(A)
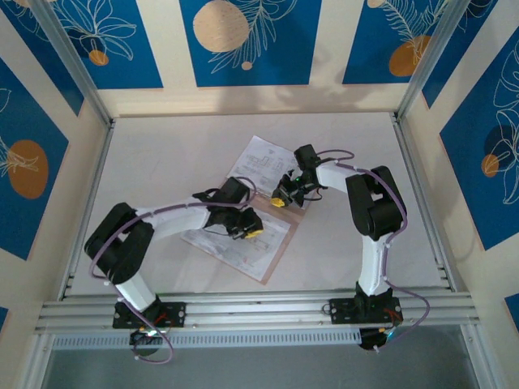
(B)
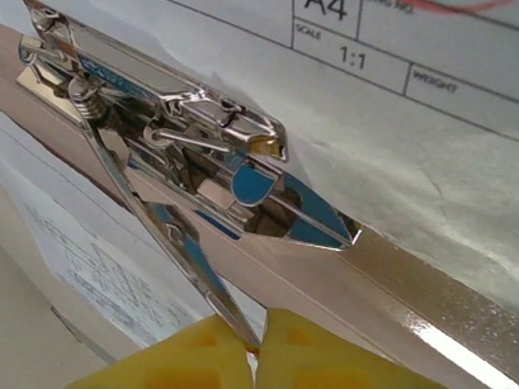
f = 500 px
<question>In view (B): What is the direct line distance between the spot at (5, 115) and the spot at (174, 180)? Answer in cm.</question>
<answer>11.1 cm.</answer>
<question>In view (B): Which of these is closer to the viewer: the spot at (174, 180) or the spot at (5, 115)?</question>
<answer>The spot at (174, 180).</answer>
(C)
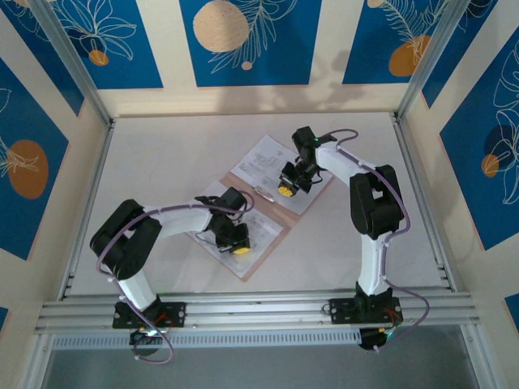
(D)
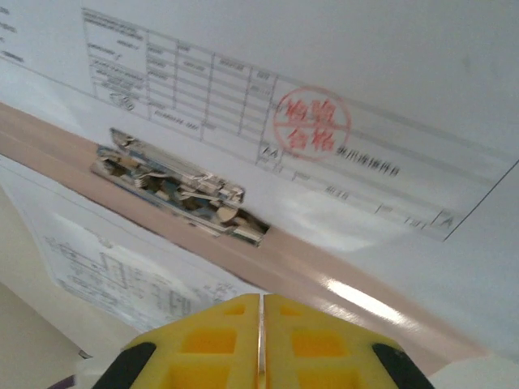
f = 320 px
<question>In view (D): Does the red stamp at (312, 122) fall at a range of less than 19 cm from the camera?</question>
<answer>Yes.</answer>
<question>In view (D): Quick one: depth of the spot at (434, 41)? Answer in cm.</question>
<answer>7.5 cm.</answer>
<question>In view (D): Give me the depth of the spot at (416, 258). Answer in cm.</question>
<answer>11.9 cm.</answer>
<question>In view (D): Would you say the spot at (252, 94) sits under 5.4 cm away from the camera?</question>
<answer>No.</answer>
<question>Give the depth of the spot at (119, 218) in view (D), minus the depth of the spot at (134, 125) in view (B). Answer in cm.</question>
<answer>8.1 cm.</answer>
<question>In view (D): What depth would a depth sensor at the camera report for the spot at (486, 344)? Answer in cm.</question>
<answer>13.1 cm.</answer>
